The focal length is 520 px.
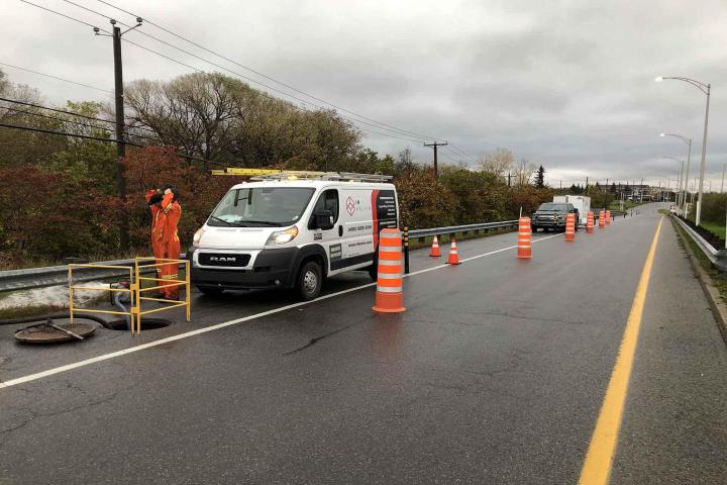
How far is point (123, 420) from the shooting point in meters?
3.91

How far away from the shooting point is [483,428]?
3.78 metres

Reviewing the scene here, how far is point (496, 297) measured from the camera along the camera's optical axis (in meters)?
9.34

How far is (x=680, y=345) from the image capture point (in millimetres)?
6203

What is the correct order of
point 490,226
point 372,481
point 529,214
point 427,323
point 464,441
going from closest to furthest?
point 372,481 < point 464,441 < point 427,323 < point 490,226 < point 529,214

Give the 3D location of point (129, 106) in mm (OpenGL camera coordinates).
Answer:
(-18365, 10670, -40844)

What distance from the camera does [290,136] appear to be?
4188 cm

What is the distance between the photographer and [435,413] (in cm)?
407

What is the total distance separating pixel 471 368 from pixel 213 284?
4.75 meters

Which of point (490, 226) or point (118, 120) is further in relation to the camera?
point (490, 226)

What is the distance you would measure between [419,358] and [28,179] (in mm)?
14735

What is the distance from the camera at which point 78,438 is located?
11.8 ft

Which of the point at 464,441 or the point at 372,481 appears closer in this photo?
the point at 372,481

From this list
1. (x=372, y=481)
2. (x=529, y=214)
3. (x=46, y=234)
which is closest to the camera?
(x=372, y=481)

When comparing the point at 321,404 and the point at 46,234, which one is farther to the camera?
the point at 46,234

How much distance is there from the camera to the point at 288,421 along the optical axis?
3.89 metres

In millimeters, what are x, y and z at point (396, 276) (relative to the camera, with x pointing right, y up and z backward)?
(514, -530, -8148)

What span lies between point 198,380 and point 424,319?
11.9ft

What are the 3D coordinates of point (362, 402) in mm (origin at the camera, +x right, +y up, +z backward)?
(-4, -1323, -4297)

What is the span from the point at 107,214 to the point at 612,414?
647 inches

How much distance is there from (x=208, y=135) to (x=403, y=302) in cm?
3822

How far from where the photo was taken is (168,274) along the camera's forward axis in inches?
343

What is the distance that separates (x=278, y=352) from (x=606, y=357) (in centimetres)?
361
